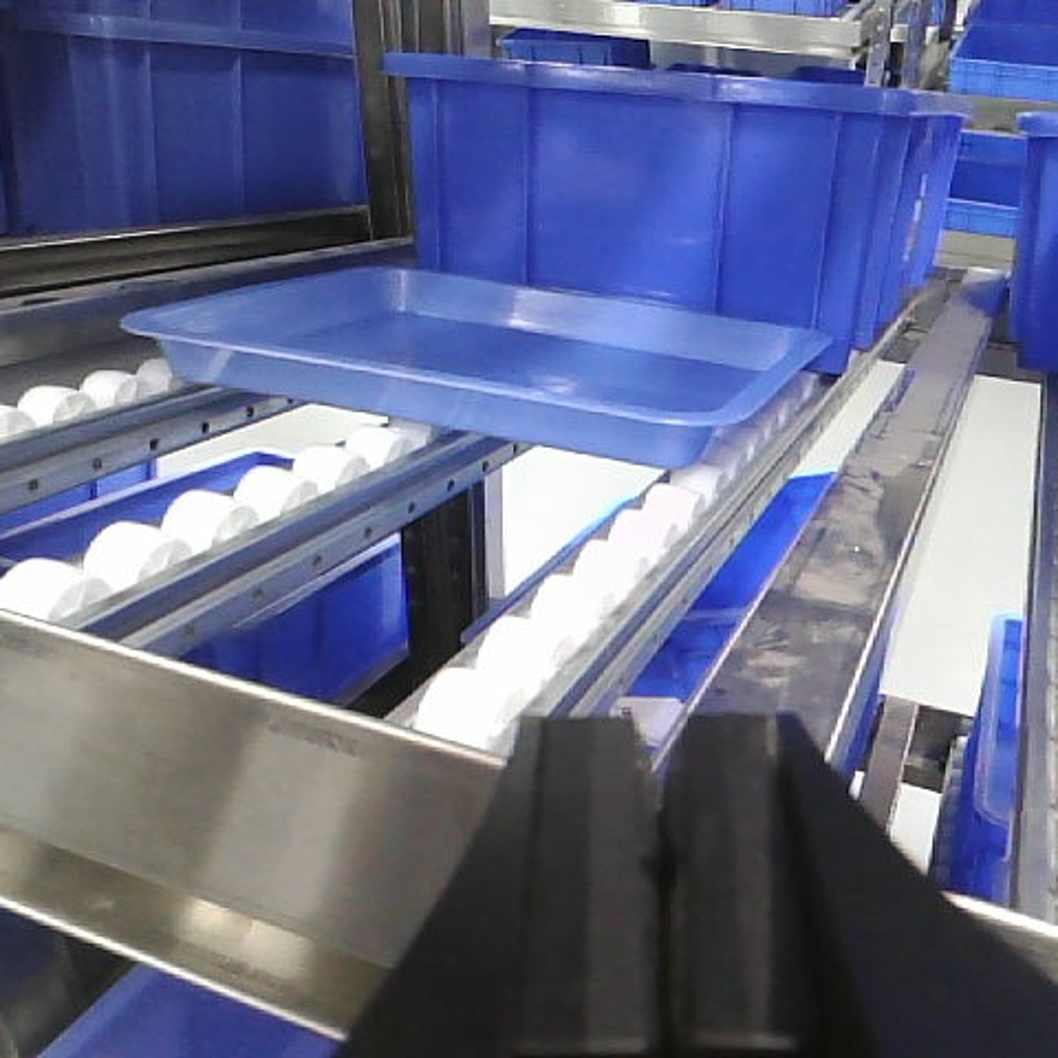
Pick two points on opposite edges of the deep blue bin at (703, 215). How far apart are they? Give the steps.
Real span ≈ 31.9 cm
Edge pixels: (414, 189), (880, 231)
Apparent span = sqrt((880 - 414)^2 + (231 - 189)^2) = 468 px
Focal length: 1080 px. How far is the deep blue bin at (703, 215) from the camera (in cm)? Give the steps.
Distance from the camera = focal length * real span / apparent span = 1080 * 31.9 / 468 = 73.6 cm
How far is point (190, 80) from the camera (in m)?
0.81
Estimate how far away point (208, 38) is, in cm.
80.0
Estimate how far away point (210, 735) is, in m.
0.27
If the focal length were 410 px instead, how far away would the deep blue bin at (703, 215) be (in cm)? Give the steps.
Distance from the camera = focal length * real span / apparent span = 410 * 31.9 / 468 = 27.9 cm
